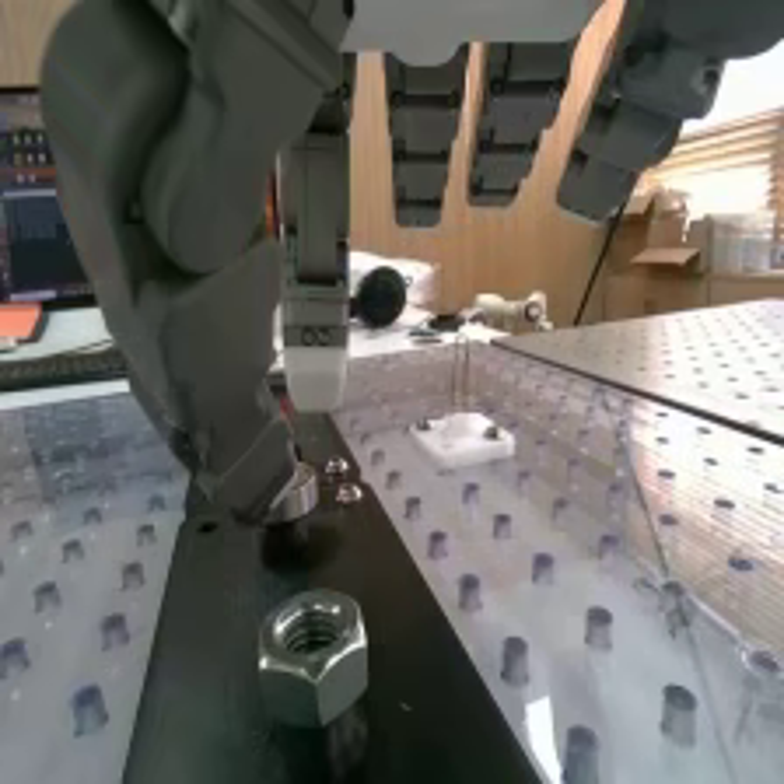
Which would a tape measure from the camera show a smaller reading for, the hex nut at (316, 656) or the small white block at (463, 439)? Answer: The hex nut
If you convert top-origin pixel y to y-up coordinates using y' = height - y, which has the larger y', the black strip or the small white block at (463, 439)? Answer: The small white block
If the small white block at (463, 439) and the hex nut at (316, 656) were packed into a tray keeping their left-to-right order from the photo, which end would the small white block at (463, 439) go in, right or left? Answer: Right
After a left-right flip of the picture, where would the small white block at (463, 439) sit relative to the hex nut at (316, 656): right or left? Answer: Left
